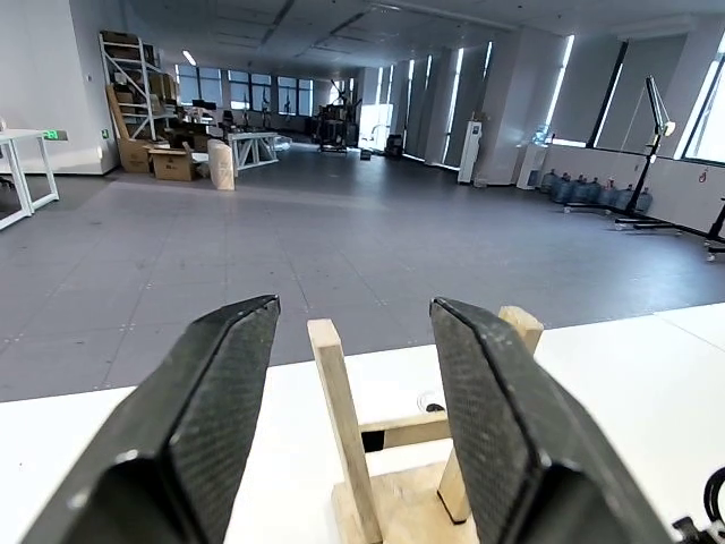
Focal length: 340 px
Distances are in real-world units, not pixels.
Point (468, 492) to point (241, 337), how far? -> 5.9 cm
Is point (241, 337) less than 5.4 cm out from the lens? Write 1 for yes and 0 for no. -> 0
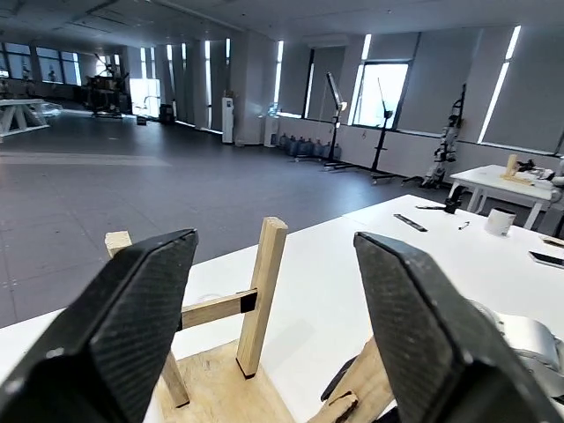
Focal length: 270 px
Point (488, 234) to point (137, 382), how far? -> 133.2 cm
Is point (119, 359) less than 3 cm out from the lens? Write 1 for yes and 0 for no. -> 0
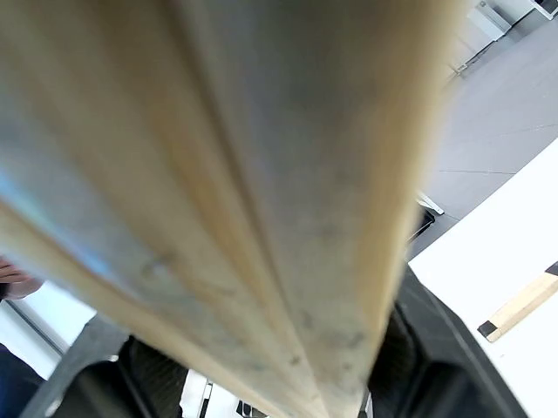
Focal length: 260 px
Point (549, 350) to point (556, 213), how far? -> 23.9 cm
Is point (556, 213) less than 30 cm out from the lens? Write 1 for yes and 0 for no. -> 0
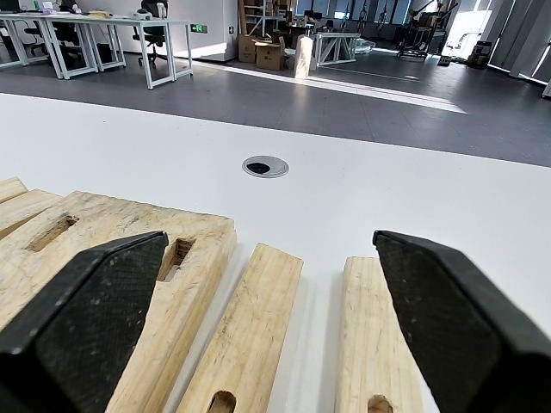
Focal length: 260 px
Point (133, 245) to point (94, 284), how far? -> 1.8 cm
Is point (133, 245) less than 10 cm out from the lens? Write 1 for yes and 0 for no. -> 1
